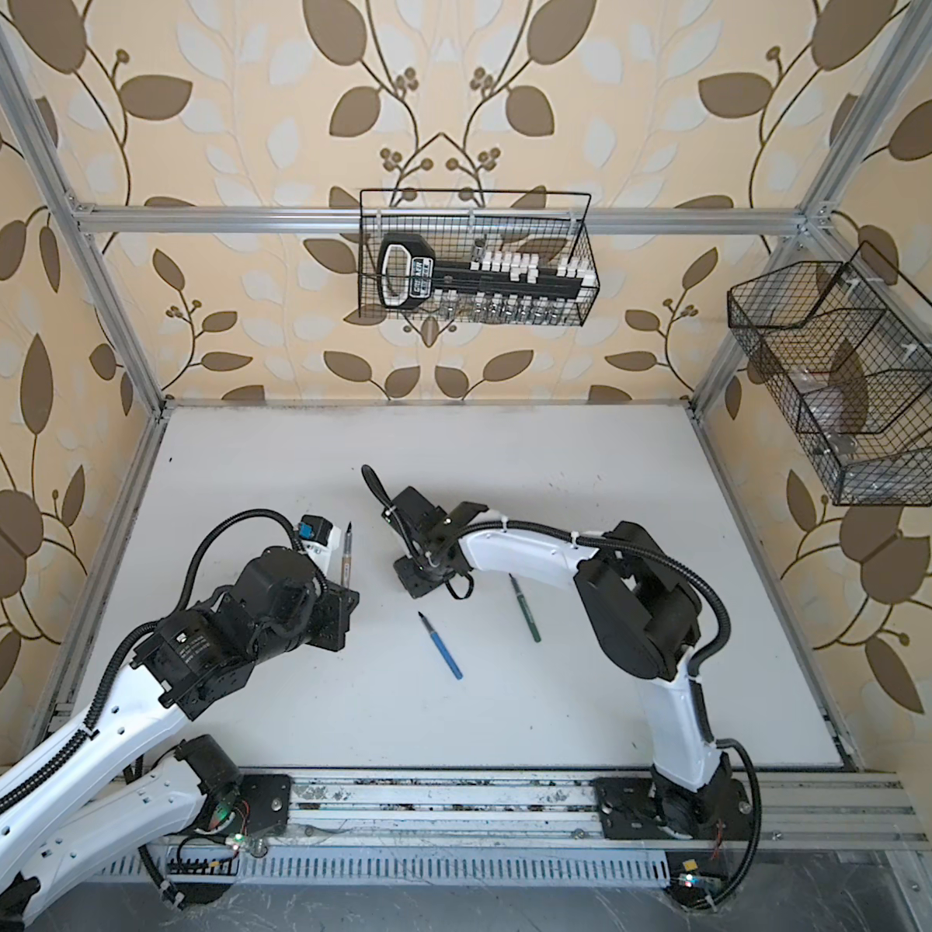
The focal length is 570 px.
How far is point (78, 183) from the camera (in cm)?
90.5
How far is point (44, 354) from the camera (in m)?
0.898
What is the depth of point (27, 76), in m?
0.798
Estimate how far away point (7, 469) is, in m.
0.808
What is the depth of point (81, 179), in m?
0.904
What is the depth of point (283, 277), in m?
1.029
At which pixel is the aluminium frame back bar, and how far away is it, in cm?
(85, 219), 93.0 cm
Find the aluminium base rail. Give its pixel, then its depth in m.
(633, 814), 0.727 m
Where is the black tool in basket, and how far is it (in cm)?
(410, 272), 84.6 cm
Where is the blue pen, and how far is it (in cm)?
(442, 647), 88.5 cm
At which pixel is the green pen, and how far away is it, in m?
(537, 638), 0.899 m
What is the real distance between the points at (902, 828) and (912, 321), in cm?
65.6
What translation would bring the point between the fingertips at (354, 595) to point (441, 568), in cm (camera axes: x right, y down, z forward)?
11.0, -4.1, -2.9
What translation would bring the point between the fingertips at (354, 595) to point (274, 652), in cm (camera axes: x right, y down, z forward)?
-7.0, 2.0, -16.4
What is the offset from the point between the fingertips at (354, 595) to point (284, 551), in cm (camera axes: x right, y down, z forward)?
-5.8, -8.4, -17.2
